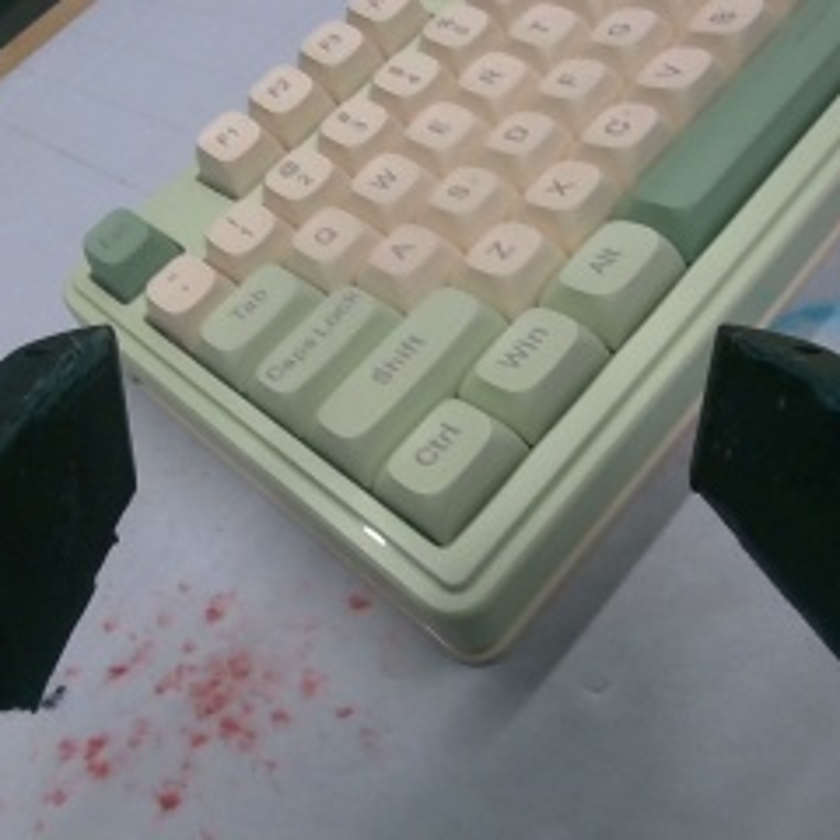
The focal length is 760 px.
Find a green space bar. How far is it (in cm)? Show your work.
Location: (722, 159)
Edge pixels: (735, 80), (798, 135)
Apparent span = √((798 − 735)² + (135 − 80)²) = 84 px
Physical span ≈ 1.7 cm
Depth = focal length × physical span ÷ apparent span = 760 × 1.7 ÷ 84 = 15.4 cm
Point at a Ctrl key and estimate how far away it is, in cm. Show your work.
Location: (449, 467)
Edge pixels: (408, 516), (490, 417)
Apparent span = √((490 − 408)² + (516 − 417)²) = 129 px
Physical span ≈ 2.2 cm
Depth = focal length × physical span ÷ apparent span = 760 × 2.2 ÷ 129 = 13.0 cm
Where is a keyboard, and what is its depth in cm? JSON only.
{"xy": [519, 183], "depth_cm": 16.0}
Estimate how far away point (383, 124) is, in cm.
17.6
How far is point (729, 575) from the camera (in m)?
0.128
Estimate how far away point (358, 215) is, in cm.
17.0
